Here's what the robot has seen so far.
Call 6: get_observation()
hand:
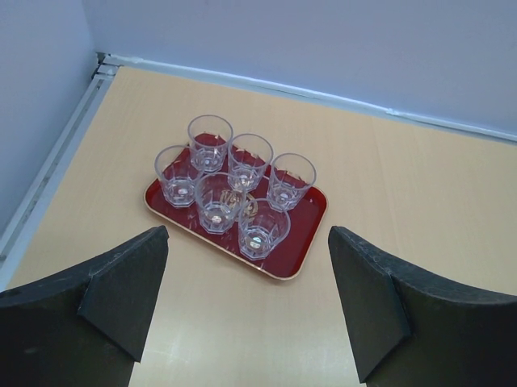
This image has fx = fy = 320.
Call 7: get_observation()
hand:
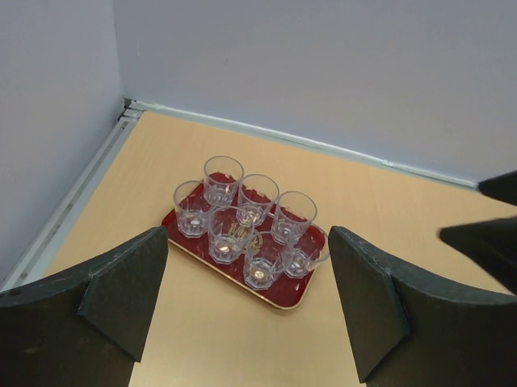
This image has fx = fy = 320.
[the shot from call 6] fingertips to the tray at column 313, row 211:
13.7 in
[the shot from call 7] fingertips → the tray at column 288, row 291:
13.3 in
